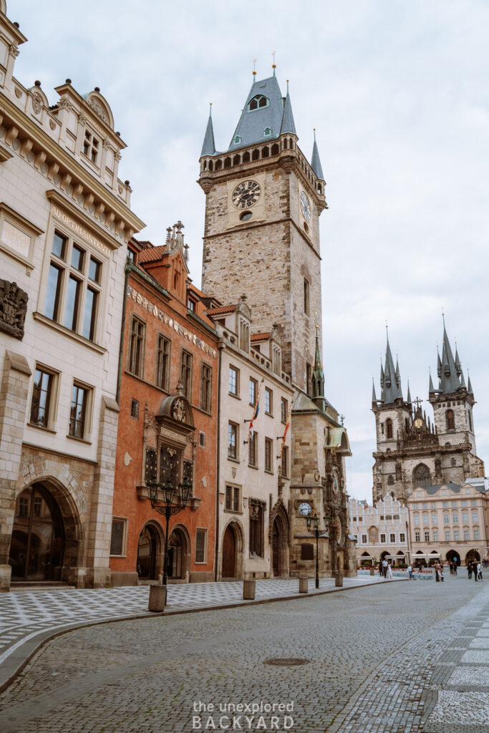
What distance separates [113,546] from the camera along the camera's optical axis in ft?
73.4

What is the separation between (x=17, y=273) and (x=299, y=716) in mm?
15990

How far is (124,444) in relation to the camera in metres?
23.6

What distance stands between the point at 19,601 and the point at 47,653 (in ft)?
21.6

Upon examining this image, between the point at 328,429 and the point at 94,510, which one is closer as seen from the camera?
the point at 94,510

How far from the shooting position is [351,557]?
153 feet

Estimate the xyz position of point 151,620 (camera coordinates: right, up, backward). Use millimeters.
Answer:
(-2000, -5470, -13594)

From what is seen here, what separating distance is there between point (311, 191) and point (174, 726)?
51734mm

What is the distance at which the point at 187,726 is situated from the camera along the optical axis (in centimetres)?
569

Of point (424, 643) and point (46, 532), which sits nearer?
point (424, 643)

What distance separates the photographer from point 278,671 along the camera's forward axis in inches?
322

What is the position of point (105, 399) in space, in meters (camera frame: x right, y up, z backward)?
(-4.94, -1.16, -22.48)

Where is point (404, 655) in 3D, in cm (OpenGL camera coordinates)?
(243, -437, -957)

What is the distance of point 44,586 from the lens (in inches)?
747

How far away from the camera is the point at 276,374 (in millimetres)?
40625

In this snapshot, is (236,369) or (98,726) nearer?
(98,726)

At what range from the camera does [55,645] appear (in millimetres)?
9789

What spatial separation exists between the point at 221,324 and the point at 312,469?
1159 cm

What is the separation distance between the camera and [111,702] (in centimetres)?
650

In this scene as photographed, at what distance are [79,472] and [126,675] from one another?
1362cm

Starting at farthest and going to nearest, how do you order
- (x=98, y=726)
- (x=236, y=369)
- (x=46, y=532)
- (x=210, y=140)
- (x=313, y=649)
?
(x=210, y=140), (x=236, y=369), (x=46, y=532), (x=313, y=649), (x=98, y=726)

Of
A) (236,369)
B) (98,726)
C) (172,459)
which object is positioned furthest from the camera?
(236,369)

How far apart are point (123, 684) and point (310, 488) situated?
3379 cm
